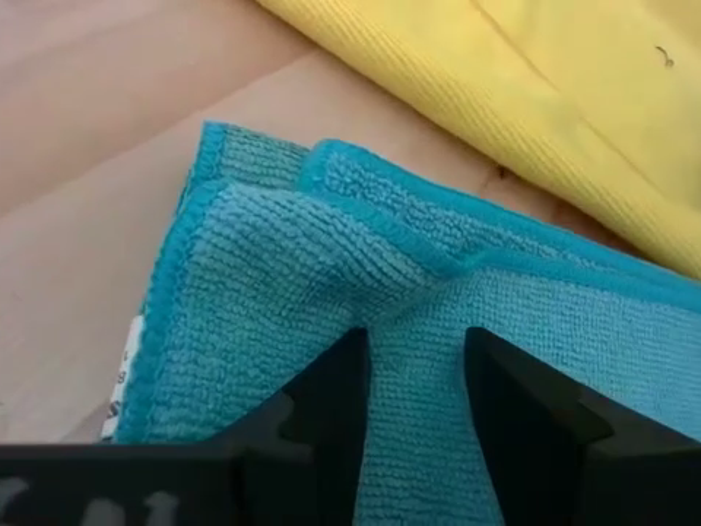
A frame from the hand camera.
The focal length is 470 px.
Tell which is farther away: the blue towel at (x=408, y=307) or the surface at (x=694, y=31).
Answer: The surface at (x=694, y=31) is further.
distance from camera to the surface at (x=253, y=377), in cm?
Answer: That's 9 cm.
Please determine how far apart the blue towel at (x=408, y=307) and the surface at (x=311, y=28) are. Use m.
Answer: 0.09 m
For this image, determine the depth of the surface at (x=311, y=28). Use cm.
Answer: It's roughly 14 cm from the lens.
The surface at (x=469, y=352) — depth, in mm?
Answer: Maybe 99 mm.
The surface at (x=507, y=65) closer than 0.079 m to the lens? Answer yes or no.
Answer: no
